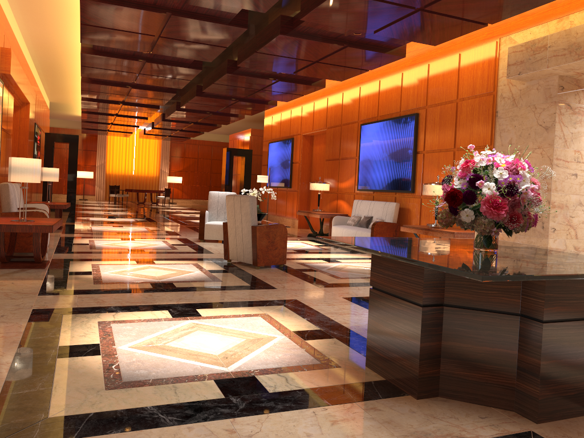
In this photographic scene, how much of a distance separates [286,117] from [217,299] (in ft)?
36.2

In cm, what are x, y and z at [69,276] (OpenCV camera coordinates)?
(-242, 84, 549)

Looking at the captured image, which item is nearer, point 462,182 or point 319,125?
point 462,182

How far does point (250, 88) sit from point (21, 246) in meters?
6.11

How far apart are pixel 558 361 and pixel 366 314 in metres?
2.11

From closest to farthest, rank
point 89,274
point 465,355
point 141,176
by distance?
point 465,355, point 89,274, point 141,176

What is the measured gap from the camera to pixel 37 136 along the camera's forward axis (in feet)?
49.1

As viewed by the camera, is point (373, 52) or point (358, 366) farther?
point (373, 52)

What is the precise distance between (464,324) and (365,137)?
8.42 meters

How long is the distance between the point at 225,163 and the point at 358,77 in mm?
8124

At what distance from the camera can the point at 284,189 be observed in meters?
15.1

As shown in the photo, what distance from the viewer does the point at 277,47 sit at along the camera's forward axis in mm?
7876

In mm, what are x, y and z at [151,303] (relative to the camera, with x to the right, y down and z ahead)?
(-1236, 921, 4460)

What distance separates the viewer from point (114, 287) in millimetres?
5052

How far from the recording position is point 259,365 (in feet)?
9.89

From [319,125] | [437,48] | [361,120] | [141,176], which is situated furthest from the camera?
[141,176]

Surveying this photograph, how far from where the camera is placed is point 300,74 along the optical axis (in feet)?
31.8

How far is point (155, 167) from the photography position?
1124 inches

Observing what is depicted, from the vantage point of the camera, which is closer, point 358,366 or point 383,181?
point 358,366

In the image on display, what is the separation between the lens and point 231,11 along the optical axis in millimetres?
6677

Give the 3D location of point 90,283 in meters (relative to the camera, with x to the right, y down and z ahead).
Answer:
(-2.06, 0.87, 5.19)

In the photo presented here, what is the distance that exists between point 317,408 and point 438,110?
23.4 feet

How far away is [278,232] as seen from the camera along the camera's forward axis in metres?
6.81
